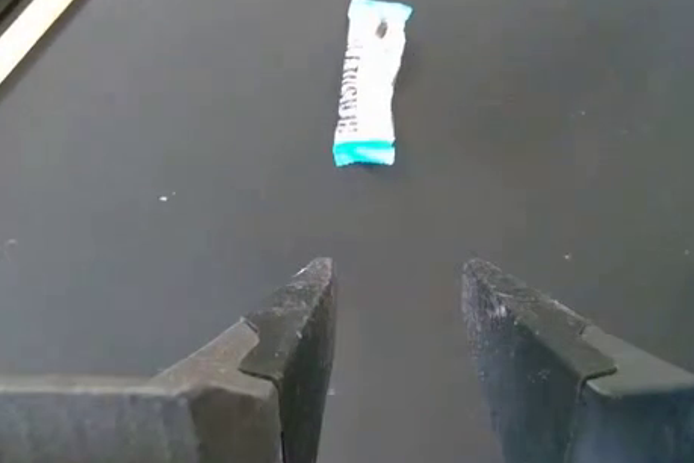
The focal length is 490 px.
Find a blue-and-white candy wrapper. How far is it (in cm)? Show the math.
Location: (378, 18)
Edges: (361, 162), (381, 1)
Span in pixels = sqrt((381 - 361)^2 + (162 - 1)^2) = 162 px
True span: about 8.9 cm
Distance from the camera = focal length * true span / span in pixels = 490 * 8.9 / 162 = 26.9 cm
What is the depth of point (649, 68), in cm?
30.7
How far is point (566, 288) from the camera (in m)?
0.285
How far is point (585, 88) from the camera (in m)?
0.298
